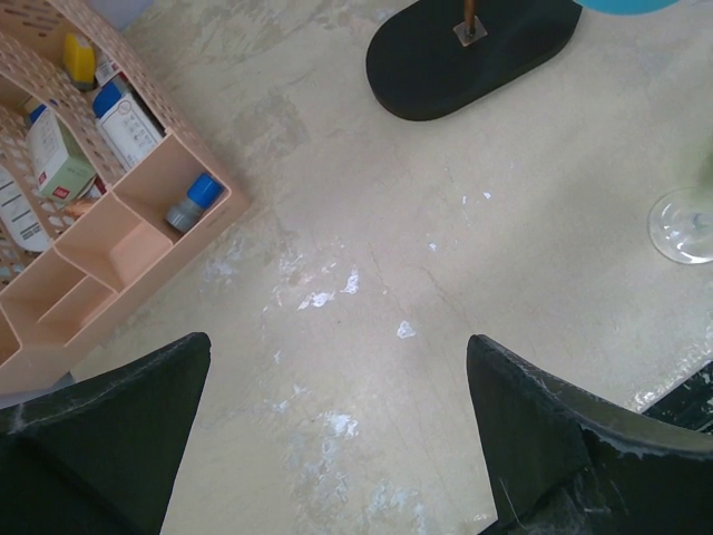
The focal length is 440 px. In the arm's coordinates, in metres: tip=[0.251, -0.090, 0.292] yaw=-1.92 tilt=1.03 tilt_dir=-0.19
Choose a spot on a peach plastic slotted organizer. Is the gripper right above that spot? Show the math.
Peach plastic slotted organizer: pixel (65, 298)
Going straight down, the gripper lands at: (423, 349)
Offset right in the picture: about -0.359 m
Offset up in the picture: about 0.051 m
Picture right, in the arm's axes = (cos(yaw), sin(yaw)) = (cos(-1.92), sin(-1.92)) = (-0.342, -0.940)
Picture up, in the arm's axes = (-sin(yaw), cos(yaw)) = (0.940, -0.342)
Move = offset right * picture right + offset up * picture up = -0.359 * (-0.342, -0.940) + 0.051 * (0.940, -0.342) = (0.171, 0.320) m
New position = tip + move = (0.251, -0.090) + (0.171, 0.320) = (0.422, 0.230) m
Distance to move = sqrt(0.171^2 + 0.320^2) = 0.363 m
Lined up (within 0.02 m)? 0.363 >= 0.02, so no
